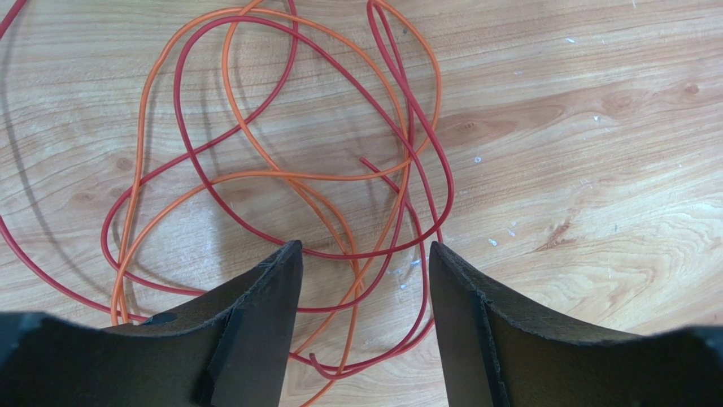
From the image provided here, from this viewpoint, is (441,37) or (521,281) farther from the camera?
(521,281)

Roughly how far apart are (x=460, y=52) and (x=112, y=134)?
14.5 centimetres

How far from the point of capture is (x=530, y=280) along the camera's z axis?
0.183 metres

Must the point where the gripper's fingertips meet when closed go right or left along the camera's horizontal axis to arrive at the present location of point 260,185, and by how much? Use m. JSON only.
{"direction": "left", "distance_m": 0.042}

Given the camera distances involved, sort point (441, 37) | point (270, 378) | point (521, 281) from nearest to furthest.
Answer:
1. point (270, 378)
2. point (441, 37)
3. point (521, 281)

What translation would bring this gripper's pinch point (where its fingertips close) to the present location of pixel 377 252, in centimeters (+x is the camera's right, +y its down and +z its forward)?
(0.5, 0.1, 1.0)

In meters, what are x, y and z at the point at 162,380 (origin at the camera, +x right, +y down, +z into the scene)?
(-0.030, 0.025, 0.052)

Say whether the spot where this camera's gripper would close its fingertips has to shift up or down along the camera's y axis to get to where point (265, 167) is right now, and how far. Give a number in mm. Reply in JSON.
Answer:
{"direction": "up", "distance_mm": 35}

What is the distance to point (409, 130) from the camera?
0.527ft

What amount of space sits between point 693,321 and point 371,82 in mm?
233

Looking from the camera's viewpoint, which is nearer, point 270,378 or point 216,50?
point 270,378

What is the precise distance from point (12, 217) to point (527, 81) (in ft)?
0.707

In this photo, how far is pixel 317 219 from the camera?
0.155 m

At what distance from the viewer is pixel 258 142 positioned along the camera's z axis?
14.6 centimetres

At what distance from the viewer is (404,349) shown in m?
0.168

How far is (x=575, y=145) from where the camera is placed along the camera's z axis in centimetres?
18.2

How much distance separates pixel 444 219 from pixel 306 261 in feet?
0.209

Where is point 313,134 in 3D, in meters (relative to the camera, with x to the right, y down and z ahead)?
(-0.022, -0.030, 0.151)

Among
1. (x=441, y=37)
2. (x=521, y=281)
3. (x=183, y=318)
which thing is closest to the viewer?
(x=183, y=318)

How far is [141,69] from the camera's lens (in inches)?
5.26

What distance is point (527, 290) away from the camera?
0.184m

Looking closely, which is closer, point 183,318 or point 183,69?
point 183,318

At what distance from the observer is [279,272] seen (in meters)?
0.111

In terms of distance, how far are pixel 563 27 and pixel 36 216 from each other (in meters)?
0.235

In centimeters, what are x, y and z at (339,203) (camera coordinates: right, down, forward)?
(-1.1, -0.2, 15.6)

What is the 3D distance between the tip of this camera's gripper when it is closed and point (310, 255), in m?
0.024

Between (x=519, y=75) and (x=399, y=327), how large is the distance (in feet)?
0.427
